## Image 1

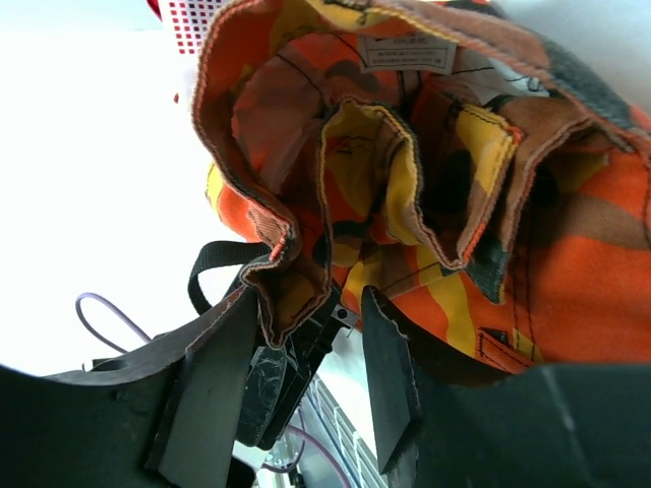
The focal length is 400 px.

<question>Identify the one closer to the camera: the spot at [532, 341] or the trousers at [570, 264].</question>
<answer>The trousers at [570, 264]</answer>
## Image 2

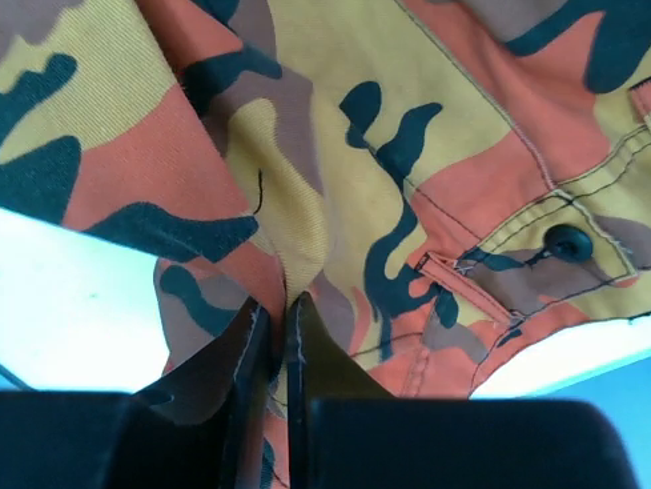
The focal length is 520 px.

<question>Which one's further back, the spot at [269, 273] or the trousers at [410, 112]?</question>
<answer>The trousers at [410, 112]</answer>
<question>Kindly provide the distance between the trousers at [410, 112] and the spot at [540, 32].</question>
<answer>Roughly 5.4 cm</answer>
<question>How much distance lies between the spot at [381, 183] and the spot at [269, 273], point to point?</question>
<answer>Roughly 9.3 cm</answer>
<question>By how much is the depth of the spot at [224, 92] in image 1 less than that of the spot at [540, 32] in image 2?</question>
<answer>7.0 cm</answer>
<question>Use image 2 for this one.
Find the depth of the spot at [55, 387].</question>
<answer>Roughly 30.3 cm</answer>
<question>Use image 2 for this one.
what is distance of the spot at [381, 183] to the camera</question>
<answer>Roughly 21.8 cm</answer>
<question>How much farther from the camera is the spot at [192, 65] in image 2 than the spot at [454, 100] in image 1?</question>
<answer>3.4 cm</answer>
